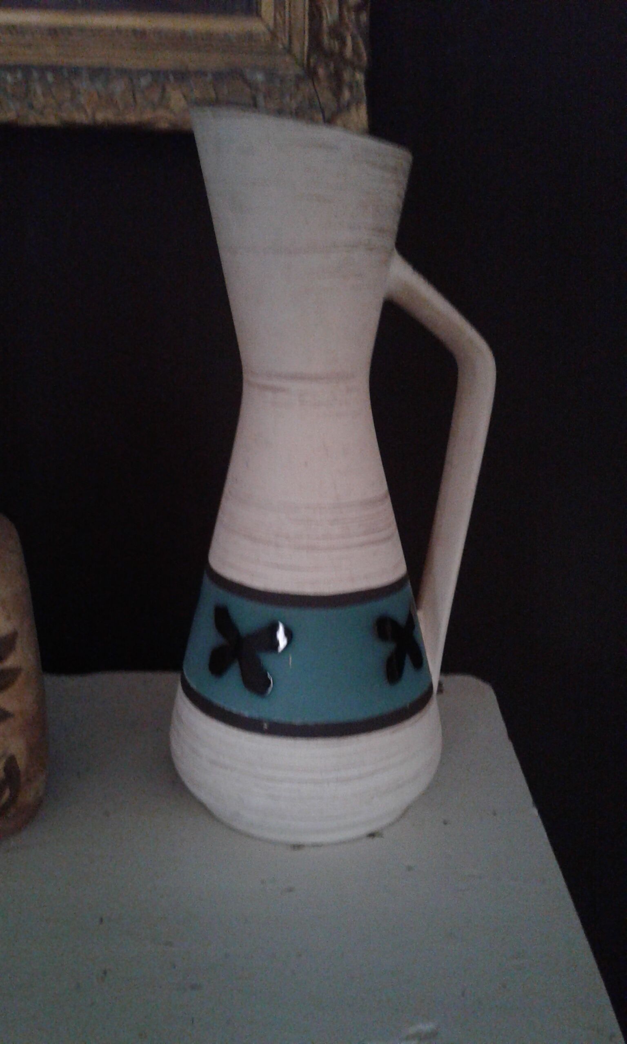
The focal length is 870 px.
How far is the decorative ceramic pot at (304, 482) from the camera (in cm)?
39.7
